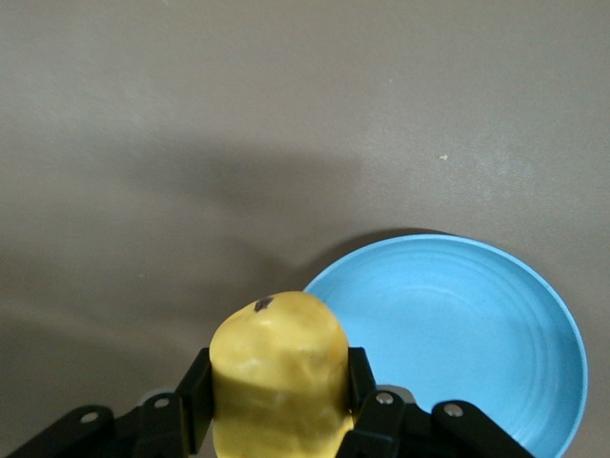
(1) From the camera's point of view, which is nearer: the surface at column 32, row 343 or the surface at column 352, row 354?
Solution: The surface at column 352, row 354.
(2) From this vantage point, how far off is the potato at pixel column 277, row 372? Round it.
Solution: Around 13 cm.
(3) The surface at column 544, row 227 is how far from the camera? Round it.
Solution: Around 23 cm.
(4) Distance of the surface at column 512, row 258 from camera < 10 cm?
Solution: No.
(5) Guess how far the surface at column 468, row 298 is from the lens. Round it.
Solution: Around 24 cm.
